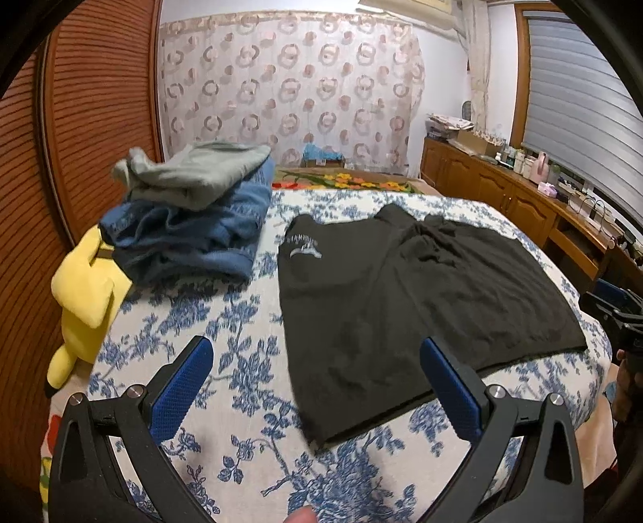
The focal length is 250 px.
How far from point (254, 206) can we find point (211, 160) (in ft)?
0.254

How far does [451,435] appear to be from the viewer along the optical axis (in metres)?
0.130

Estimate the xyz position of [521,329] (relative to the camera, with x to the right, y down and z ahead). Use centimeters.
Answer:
(22.3, 6.3, 19.5)

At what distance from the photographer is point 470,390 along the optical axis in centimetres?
6.3

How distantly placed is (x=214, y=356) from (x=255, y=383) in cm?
4.2

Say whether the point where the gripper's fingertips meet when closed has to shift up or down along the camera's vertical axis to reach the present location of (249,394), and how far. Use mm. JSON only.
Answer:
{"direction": "down", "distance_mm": 53}

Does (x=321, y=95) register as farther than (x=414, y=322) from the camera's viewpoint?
Yes

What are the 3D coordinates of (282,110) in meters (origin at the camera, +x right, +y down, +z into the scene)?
(-0.269, -1.305, 1.714)

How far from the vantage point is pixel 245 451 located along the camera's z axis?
123mm

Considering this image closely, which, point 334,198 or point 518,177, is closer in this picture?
point 334,198

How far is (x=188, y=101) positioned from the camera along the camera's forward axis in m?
1.497

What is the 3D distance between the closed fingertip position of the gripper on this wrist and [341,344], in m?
0.066

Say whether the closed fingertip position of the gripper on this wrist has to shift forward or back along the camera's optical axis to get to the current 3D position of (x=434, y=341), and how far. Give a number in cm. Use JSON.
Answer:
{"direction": "back", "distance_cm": 3.6}

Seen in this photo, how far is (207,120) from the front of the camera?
164.9 cm

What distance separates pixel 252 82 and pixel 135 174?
1.962 m

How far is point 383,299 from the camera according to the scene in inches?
8.89

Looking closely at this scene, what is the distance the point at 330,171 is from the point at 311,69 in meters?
1.026

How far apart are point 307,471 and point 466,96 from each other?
2846 mm

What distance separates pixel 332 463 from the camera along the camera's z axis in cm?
12.1

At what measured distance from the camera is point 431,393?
0.517 feet

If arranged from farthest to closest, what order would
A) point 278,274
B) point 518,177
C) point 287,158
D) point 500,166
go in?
1. point 287,158
2. point 500,166
3. point 518,177
4. point 278,274

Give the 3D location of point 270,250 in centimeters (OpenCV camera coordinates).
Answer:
(-5.3, -2.3, 28.6)

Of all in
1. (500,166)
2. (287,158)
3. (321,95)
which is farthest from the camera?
(287,158)

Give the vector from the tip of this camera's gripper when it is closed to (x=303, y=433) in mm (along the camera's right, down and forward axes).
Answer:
(-8, 72, 7)

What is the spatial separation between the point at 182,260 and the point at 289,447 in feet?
0.587

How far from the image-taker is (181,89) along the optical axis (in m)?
1.416

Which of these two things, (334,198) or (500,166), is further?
(500,166)
